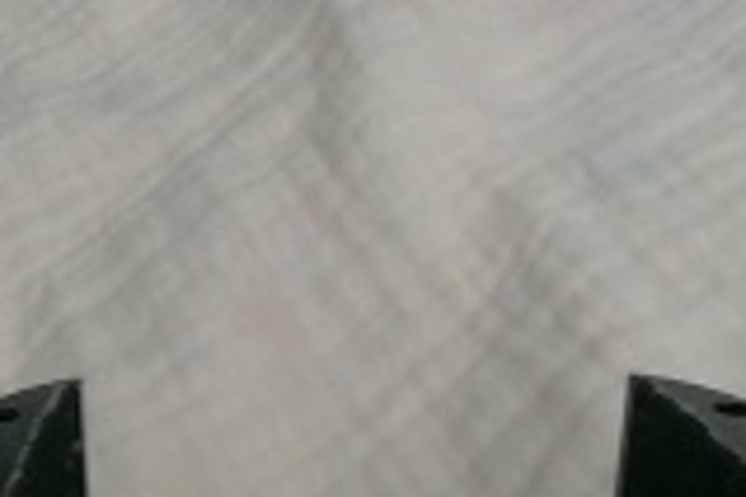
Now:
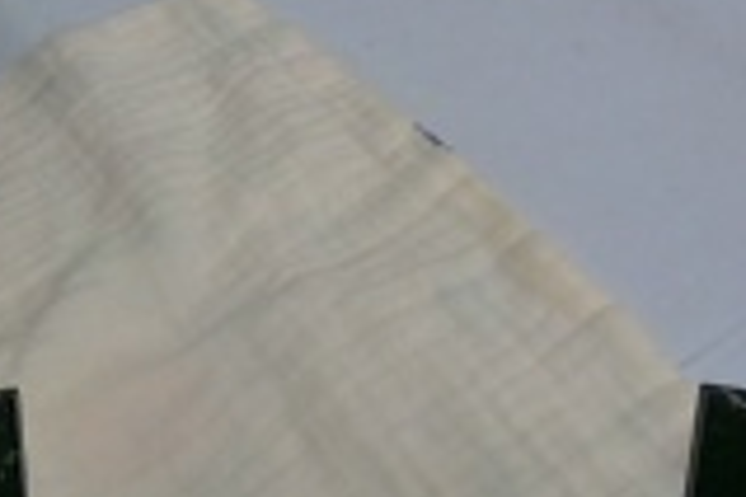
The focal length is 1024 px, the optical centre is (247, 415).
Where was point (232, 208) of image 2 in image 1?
out of view
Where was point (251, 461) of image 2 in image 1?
out of view
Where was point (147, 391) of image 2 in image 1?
out of view
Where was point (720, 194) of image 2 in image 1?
out of view
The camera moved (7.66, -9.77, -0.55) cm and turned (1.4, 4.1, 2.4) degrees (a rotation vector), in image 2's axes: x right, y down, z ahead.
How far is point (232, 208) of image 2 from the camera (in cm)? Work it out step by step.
In image 1: out of view, so can't triangulate
Depth ≈ 28.0 cm
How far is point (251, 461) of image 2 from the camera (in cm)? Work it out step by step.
In image 1: out of view, so can't triangulate
Depth ≈ 22.8 cm
